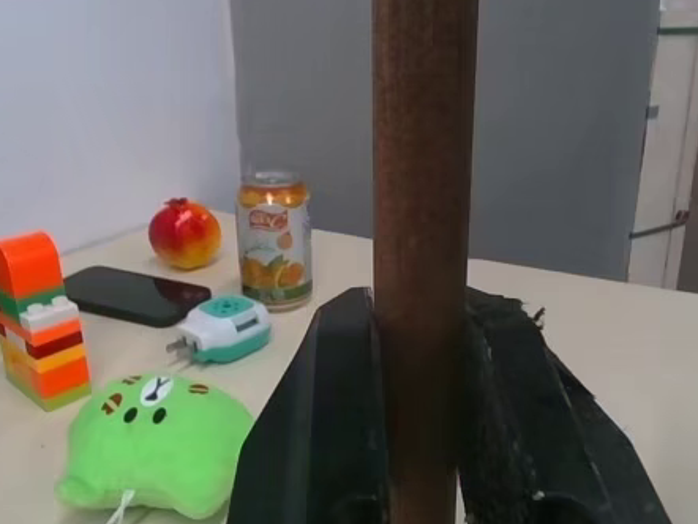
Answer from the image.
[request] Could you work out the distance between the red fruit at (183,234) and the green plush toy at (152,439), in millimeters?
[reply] 341 mm
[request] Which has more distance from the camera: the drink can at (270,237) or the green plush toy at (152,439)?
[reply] the drink can
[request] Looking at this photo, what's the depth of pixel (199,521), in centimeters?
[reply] 31.2 cm
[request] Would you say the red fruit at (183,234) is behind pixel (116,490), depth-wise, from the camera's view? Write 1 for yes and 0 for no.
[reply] 1
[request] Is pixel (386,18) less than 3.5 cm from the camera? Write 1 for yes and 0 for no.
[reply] 0
